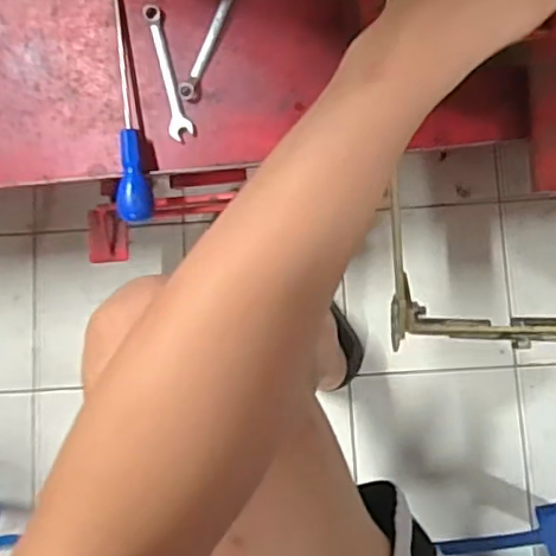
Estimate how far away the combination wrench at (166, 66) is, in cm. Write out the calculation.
Edge pixels: (145, 5), (184, 142)
Actual size across the line of sight: about 15.1 cm
Apparent size = sqrt((184 - 145)^2 + (142 - 5)^2) = 142 px
Focal length: about 680 px
Distance from the camera = focal length * actual size / apparent size = 680 * 15.1 / 142 = 72.3 cm
